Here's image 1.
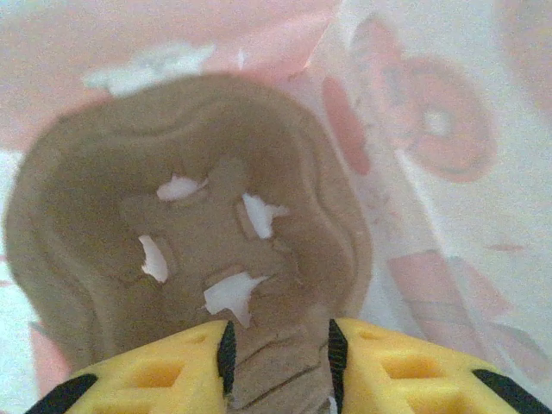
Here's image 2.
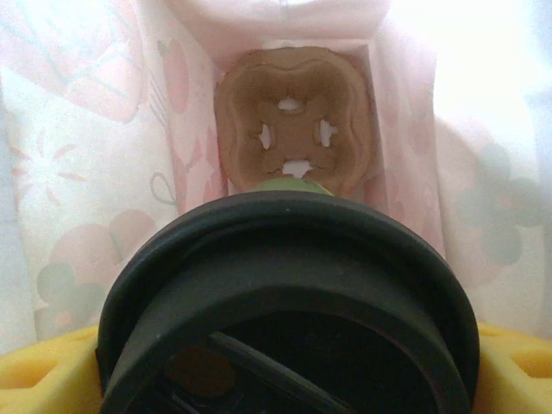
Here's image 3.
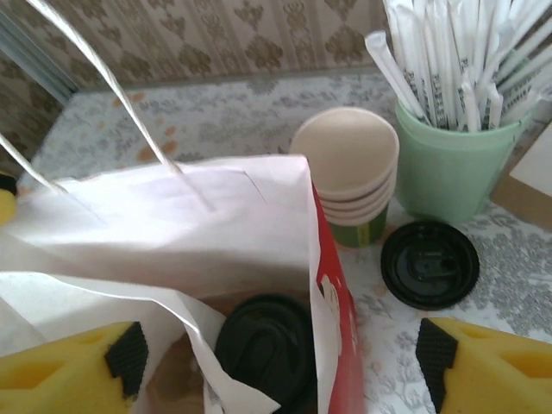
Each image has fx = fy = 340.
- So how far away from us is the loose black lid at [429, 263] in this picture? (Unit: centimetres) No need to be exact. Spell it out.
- thirty-four centimetres
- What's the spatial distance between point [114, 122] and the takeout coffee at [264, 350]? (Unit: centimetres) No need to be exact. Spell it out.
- fifty-six centimetres
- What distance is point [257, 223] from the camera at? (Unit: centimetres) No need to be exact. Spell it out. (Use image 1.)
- seventeen centimetres
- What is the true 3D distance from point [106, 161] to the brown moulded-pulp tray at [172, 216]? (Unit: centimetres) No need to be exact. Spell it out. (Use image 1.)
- four centimetres
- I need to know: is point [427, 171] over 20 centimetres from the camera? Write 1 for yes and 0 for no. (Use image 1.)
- 0
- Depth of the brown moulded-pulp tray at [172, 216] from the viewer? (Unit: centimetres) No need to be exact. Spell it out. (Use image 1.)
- sixteen centimetres
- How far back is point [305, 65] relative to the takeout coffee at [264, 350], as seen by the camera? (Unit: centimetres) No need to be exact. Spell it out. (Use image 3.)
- thirty-three centimetres
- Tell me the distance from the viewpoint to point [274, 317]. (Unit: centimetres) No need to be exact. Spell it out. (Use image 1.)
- seventeen centimetres
